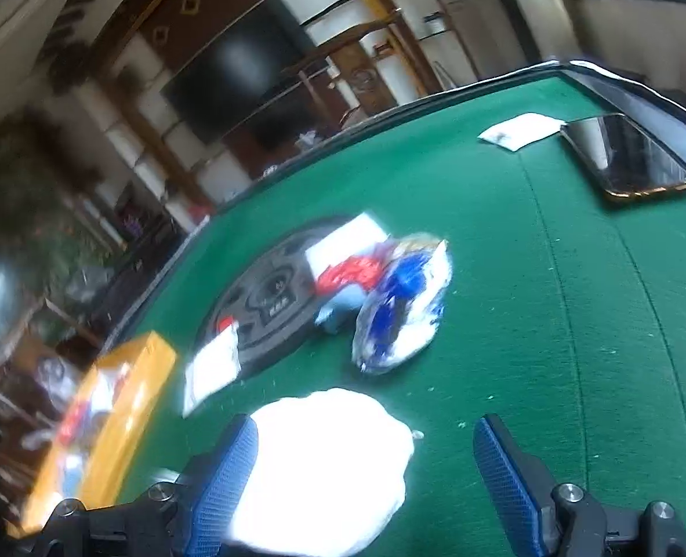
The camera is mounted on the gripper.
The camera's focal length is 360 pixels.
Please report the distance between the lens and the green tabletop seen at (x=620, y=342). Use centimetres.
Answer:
14 centimetres.
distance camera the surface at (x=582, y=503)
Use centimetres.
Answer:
6 centimetres.
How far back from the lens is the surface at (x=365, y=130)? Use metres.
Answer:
0.64 metres.
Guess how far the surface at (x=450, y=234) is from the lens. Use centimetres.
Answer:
28 centimetres.
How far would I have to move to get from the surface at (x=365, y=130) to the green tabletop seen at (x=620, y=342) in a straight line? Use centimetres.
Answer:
60 centimetres.
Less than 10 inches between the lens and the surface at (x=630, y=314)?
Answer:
Yes.
